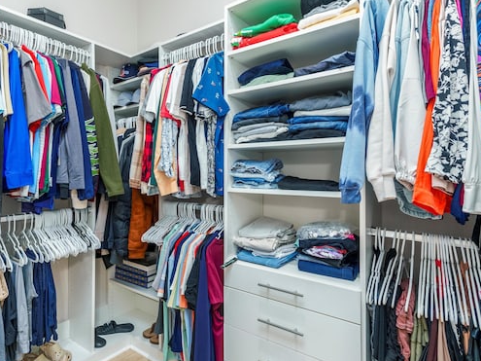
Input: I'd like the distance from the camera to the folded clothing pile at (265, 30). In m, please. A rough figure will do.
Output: 1.60
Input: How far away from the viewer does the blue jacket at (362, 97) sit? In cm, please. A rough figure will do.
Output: 124
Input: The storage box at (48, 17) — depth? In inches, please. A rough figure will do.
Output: 75
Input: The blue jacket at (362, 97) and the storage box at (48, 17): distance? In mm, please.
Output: 1577
